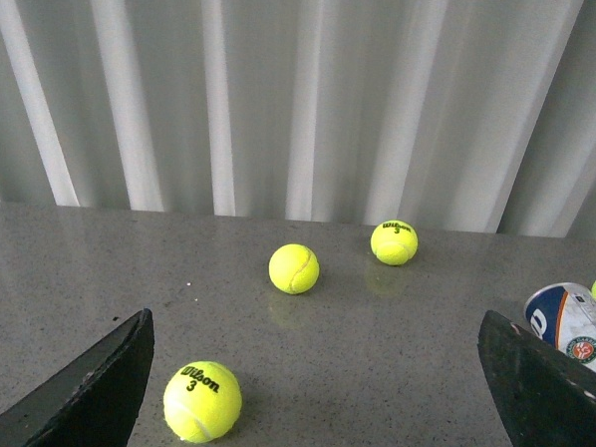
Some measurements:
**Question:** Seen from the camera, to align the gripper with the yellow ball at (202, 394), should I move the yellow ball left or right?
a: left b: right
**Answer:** b

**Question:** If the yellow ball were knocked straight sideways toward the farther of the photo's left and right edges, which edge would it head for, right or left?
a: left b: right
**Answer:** b

